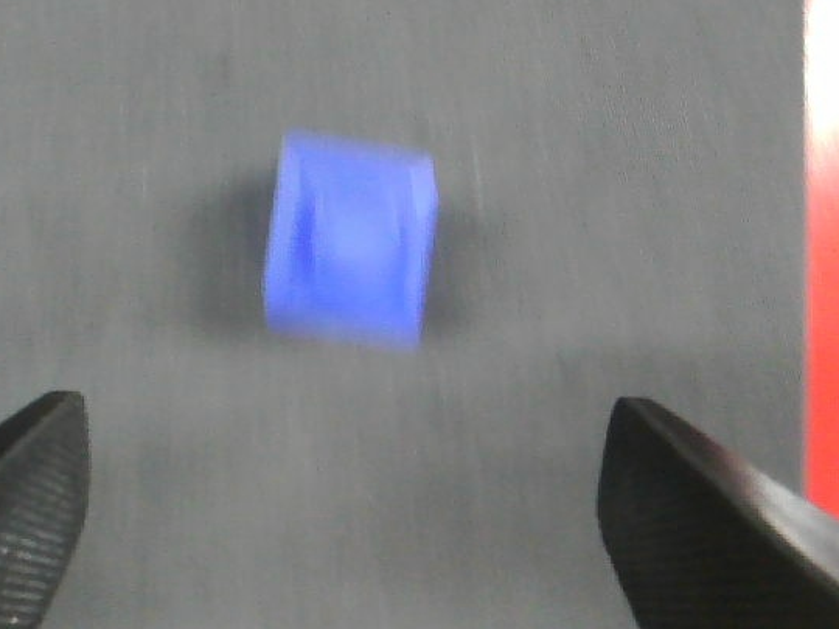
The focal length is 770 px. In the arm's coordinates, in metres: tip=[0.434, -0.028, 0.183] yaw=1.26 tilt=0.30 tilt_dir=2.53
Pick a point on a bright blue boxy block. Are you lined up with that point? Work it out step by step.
Bright blue boxy block: pixel (356, 202)
Where the gripper would land: (313, 331)
Gap right in the image: about 0.010 m
Gap up in the image: about 0.037 m
Image right, in the arm's axes = (cos(yaw), sin(yaw)) = (cos(1.26), sin(1.26)) = (0.306, 0.952)
Image up, in the arm's axes = (-sin(yaw), cos(yaw)) = (-0.952, 0.306)
Move = gap right * image right + gap up * image up = 0.010 * (0.306, 0.952) + 0.037 * (-0.952, 0.306) = (-0.032, 0.021) m
New position = tip + move = (0.434, -0.028) + (-0.032, 0.021) = (0.402, -0.007) m
Distance to move = sqrt((-0.032)^2 + 0.021^2) = 0.038 m
Lined up (within 0.02 m)? 0.038 >= 0.02, so no
